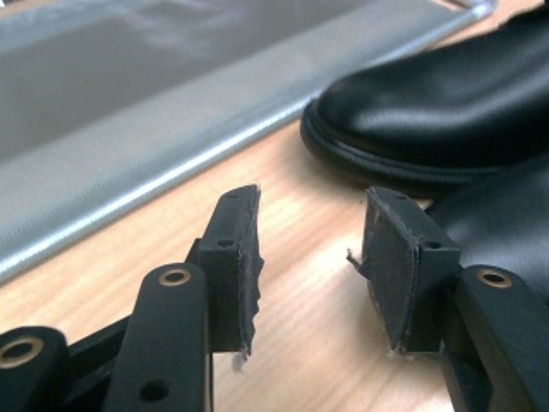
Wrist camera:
- how much farther is the spot at pixel [220, 151] compared to the spot at pixel [72, 301]
- 5 centimetres
- Determine whether the spot at pixel [93, 93] or the spot at pixel [440, 237] is closer to the camera.
- the spot at pixel [440, 237]
- Which sits in front relative to the camera, the spot at pixel [151, 124] or the spot at pixel [393, 40]?
- the spot at pixel [151, 124]
- Is the spot at pixel [330, 196] more than 30 centimetres from where the picture was taken? Reply YES or NO.
- NO
